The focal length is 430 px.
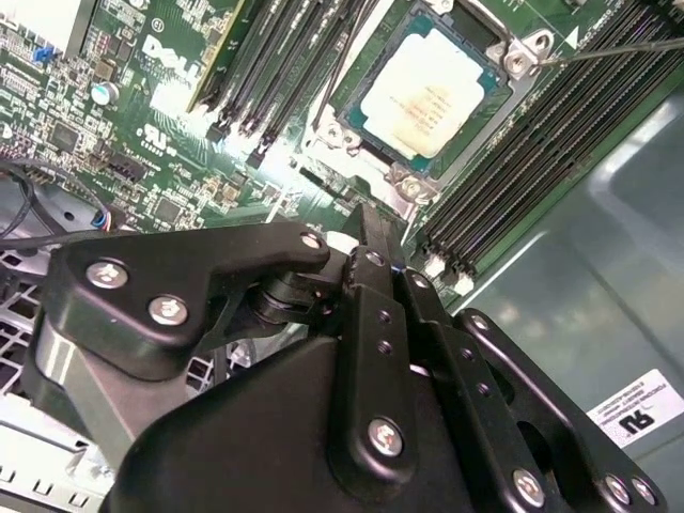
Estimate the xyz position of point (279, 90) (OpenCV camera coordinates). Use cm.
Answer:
(-2.8, -7.4, 19.1)

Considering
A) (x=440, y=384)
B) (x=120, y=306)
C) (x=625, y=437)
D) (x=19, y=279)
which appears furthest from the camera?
(x=19, y=279)

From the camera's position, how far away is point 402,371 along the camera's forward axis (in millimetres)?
80

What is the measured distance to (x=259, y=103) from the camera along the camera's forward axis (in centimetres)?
19.3

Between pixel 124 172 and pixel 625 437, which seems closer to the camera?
pixel 625 437

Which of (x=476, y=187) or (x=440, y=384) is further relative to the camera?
(x=476, y=187)

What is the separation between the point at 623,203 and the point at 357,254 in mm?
136

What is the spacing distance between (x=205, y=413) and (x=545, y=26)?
0.196 metres

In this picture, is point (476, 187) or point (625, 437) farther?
point (476, 187)

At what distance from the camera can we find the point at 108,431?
6.4 centimetres

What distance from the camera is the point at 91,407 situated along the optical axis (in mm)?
66

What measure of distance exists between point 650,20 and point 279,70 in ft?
0.508

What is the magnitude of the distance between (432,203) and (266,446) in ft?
0.580

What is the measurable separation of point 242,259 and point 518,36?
6.27 inches

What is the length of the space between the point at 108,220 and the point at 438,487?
0.201 m

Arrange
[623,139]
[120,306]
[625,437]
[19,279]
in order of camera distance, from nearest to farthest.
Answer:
1. [120,306]
2. [625,437]
3. [623,139]
4. [19,279]

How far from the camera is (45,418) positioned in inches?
7.84

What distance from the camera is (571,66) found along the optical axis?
7.22 inches

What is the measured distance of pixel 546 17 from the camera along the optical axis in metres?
0.174

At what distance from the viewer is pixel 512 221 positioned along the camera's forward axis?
22.1 cm

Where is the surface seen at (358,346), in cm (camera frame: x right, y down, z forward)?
(0.3, 1.8, 8.1)

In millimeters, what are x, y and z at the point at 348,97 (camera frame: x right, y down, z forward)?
(4, -70, 191)

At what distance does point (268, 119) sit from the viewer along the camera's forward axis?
0.197m
